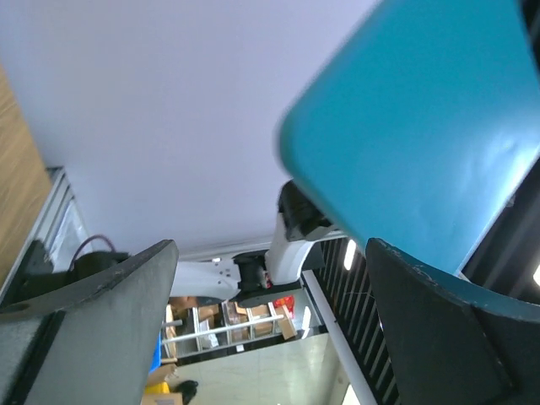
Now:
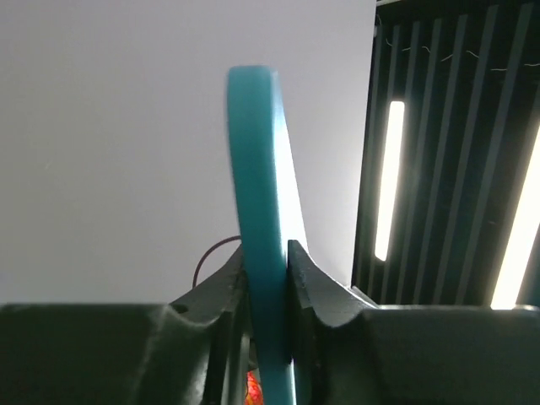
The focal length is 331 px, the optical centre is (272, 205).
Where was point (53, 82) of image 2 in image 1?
out of view
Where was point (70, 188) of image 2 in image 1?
[139, 80]
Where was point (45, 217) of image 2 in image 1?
[116, 106]
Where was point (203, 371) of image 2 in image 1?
on the gripper
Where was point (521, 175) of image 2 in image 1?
out of view
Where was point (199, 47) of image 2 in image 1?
out of view
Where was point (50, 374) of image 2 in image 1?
on the gripper
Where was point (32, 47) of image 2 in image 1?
out of view
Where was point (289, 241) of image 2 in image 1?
moved
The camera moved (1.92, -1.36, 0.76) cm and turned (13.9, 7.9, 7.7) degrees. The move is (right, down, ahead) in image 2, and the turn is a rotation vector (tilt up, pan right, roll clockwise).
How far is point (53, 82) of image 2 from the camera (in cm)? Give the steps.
Same point in image 1: out of view, so can't triangulate
Depth by eye: about 55.8 cm
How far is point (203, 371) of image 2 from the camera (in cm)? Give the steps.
Same point in image 1: it moves with the camera, so can't triangulate
Depth by eye: about 5.6 cm
